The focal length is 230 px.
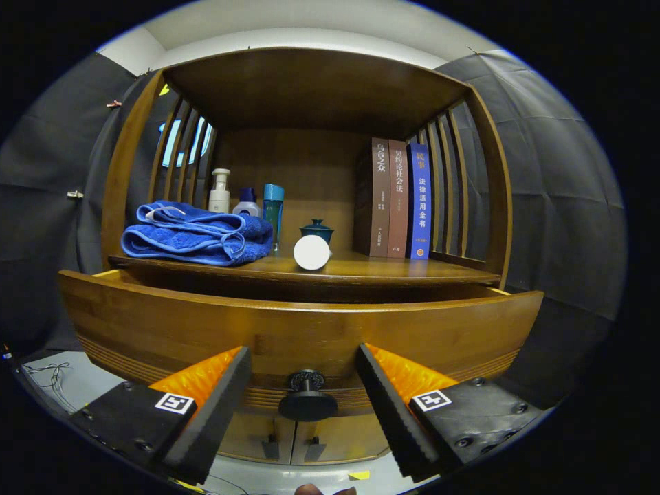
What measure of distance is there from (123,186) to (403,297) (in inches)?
15.44

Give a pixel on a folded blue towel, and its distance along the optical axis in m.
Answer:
(196,237), 0.214 m

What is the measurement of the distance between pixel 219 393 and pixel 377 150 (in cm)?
46.0

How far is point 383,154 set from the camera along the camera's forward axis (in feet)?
1.306

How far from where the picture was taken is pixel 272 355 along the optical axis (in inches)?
5.39

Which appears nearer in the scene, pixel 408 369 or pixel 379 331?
pixel 408 369

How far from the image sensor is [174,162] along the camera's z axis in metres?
0.323

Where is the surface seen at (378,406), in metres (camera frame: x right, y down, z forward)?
(0.028, 0.091, 0.084)

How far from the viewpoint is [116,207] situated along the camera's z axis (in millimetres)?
190

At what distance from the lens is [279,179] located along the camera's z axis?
539 millimetres

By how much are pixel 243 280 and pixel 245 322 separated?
0.088m

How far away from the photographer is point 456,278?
9.26 inches

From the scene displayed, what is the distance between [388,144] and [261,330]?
432 millimetres

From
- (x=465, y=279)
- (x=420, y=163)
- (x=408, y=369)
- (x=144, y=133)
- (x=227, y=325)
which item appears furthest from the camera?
(x=144, y=133)

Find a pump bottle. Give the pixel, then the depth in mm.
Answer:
(219, 192), 404 mm

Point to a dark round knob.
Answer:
[307, 397]

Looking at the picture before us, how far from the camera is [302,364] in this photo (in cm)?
13.9

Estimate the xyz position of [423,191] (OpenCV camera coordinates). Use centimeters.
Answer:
(18.7, -12.7, 40.7)

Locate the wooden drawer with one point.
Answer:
(299, 326)

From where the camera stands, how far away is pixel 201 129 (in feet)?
1.317

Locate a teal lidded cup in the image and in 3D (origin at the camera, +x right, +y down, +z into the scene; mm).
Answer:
(317,230), at (-25, -38, 443)

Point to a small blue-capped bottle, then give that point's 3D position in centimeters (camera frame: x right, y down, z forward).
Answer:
[247,203], at (-16.5, -10.6, 43.1)
